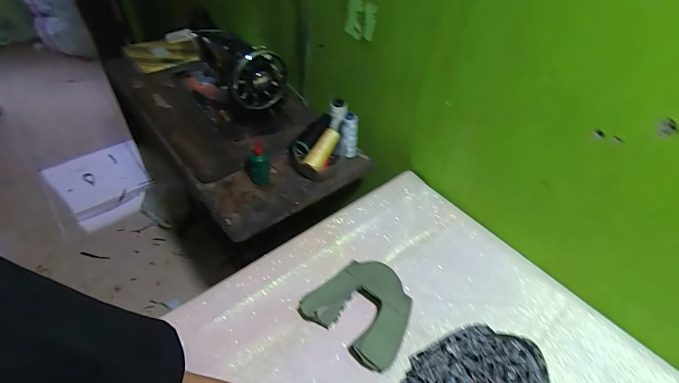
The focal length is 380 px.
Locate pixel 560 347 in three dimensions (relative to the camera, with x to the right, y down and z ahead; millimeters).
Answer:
(362, 254, 616)

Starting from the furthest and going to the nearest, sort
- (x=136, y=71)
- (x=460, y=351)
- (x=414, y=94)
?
(x=136, y=71)
(x=414, y=94)
(x=460, y=351)

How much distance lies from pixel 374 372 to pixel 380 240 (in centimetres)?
25.1

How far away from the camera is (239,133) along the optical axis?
0.918 metres

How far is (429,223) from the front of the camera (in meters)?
0.786

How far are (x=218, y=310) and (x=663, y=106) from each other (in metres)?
0.693

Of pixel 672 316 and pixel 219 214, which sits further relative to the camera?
pixel 219 214

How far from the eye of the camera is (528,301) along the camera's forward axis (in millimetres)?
662

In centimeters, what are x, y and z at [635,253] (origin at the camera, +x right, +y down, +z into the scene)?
(46.6, 9.7, 59.1)

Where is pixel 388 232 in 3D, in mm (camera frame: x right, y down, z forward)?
(99, 83, 764)

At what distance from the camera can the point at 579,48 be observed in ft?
1.697

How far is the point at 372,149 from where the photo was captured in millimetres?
1032

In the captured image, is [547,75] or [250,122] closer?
[547,75]

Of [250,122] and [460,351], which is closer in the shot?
[460,351]

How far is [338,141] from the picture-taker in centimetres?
87.8

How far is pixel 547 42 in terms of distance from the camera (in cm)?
55.2

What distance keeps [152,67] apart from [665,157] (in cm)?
118.2

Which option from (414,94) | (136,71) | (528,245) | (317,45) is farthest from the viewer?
(136,71)

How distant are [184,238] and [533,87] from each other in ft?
4.682

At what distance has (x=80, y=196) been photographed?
169.1 centimetres

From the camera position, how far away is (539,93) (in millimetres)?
578

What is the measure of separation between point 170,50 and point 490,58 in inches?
37.82

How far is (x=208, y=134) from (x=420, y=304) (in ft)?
1.982
